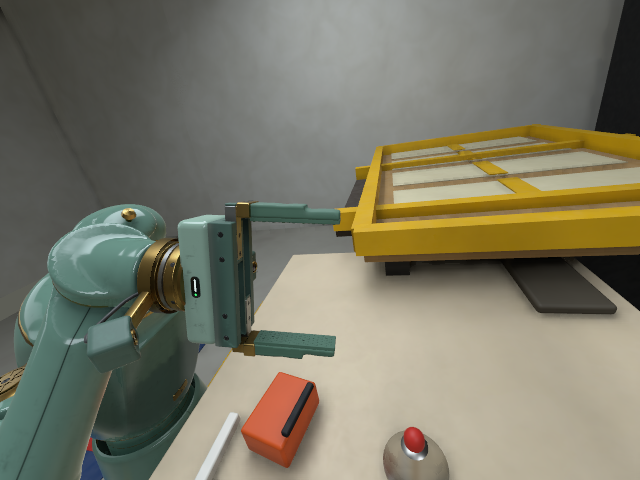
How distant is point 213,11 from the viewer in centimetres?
279.5

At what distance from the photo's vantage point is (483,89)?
101.53 inches

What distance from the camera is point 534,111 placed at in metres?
2.565

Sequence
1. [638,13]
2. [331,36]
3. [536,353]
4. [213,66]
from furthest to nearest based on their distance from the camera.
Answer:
[213,66]
[331,36]
[638,13]
[536,353]

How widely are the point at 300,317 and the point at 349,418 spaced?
1.098 feet

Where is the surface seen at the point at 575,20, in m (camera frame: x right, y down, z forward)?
(2.111, -1.813, 2.247)

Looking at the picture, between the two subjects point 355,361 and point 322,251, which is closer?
point 355,361

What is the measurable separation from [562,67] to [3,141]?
19.570ft

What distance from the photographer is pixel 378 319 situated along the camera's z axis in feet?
2.480

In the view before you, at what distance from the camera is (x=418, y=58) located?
2.587 m

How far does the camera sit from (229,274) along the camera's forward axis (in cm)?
22.4

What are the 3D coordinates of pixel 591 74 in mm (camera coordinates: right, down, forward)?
(2363, -1440, 2367)

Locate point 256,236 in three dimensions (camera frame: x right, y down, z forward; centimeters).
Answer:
(-84.5, -4.7, 361.8)

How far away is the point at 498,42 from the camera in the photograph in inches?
94.93

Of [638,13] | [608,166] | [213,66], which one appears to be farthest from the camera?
[213,66]

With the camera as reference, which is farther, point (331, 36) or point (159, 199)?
point (159, 199)

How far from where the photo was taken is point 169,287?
0.223 metres

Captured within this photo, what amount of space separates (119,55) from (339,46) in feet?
8.592

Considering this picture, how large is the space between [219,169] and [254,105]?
94.7 centimetres

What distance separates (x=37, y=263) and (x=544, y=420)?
16.440ft

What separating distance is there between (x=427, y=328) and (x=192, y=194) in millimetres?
3836

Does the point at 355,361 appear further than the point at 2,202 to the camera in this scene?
No

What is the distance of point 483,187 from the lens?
120.0 centimetres
